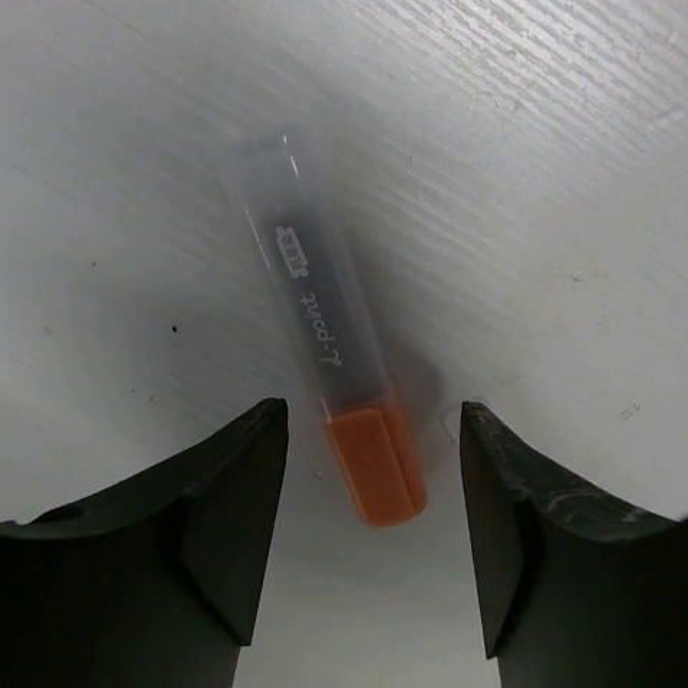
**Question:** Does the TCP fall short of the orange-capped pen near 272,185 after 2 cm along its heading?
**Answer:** Yes

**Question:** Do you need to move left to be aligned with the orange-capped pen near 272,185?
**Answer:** Yes

